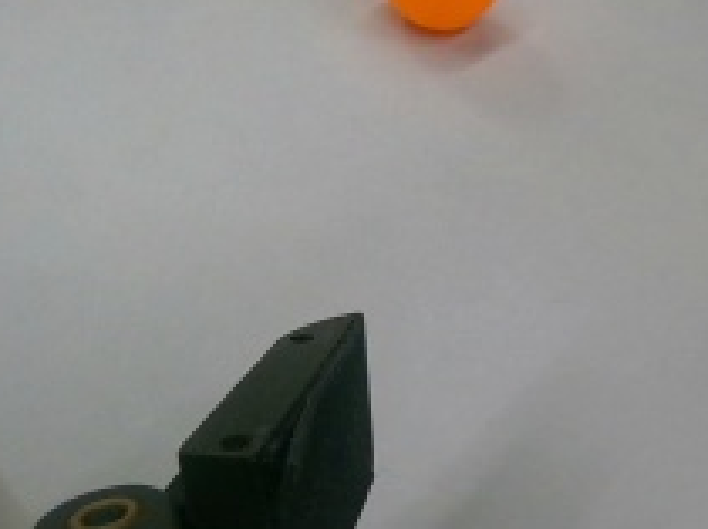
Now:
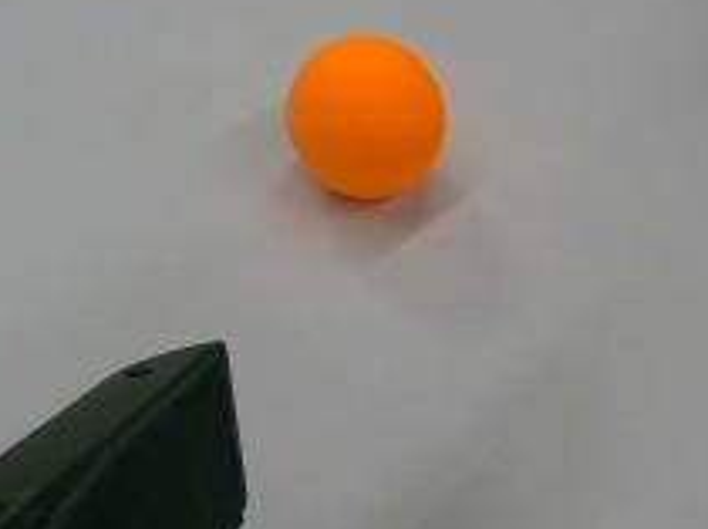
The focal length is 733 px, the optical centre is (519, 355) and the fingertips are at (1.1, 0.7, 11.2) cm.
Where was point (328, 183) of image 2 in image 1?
[412, 11]
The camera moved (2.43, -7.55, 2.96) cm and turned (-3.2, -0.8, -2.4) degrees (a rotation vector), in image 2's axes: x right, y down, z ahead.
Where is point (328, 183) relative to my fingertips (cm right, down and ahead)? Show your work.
In image 1: (412, 11)
Lens distortion: small
Without the rotation = (412, 11) rotated by (3.2, 0.8, 2.4) degrees = (435, -44)
Parallax in y = -44 − 183 = -227 px
Pixels from centre = -44 − 355 = -399 px
Depth = (focal length × move down − pixels from centre × move ahead) / parallax = (733 × (-7.55) − (-399) × 2.96) / (-227) = (-5534.15 − (-1181.04)) / (-227) = -4353.11 / (-227) = 19.2 cm
Right of the camera = (x − centre x) × depth / focal length = (328 − 519) × 19.2 / 733 = -5.0 cm
Down from the camera = (y − centre y) × depth / focal length = (183 − 355) × 19.2 / 733 = -4.5 cm
Offset = (right, down, depth) − fingertips = (-5.0, -4.5, 19.2) − (1.1, 0.7, 11.2) = (-6.1, -5.2, 8.0) cm
Between the fingers? no
